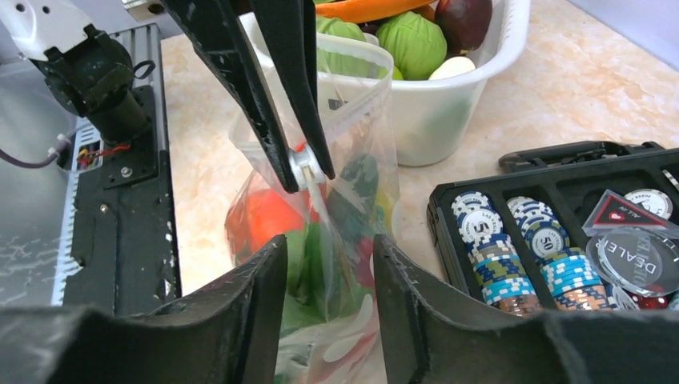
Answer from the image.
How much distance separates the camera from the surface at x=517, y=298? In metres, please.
0.259
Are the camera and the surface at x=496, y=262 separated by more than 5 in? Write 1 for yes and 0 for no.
1
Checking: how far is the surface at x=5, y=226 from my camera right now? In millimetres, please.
421
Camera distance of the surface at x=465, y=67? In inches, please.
17.4
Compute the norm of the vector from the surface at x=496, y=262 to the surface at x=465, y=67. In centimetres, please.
27.6
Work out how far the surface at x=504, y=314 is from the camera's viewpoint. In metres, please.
0.073
